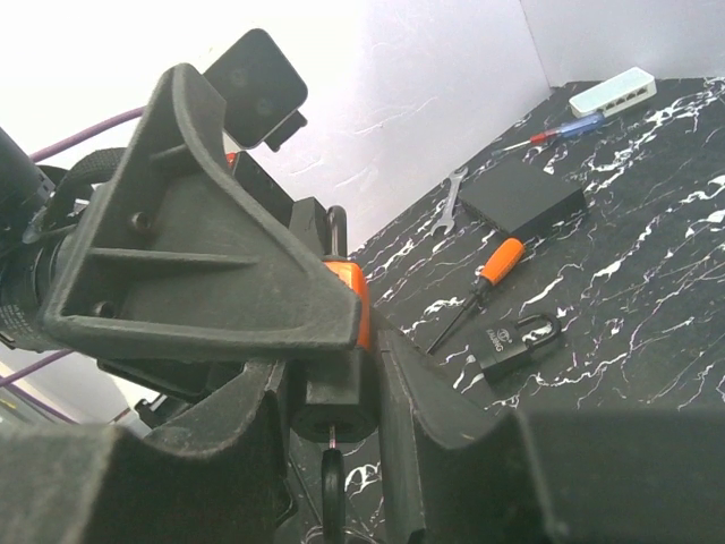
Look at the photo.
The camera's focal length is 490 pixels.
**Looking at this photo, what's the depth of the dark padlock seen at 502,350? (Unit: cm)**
Around 45.9 centimetres.

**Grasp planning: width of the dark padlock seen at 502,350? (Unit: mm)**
The dark padlock seen at 502,350: about 46 millimetres.

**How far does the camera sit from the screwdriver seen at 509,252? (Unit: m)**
I'd say 0.562 metres.

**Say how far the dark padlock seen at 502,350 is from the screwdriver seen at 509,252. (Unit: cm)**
My estimate is 14.7 centimetres.

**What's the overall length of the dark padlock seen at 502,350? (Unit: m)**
Estimated 0.089 metres.

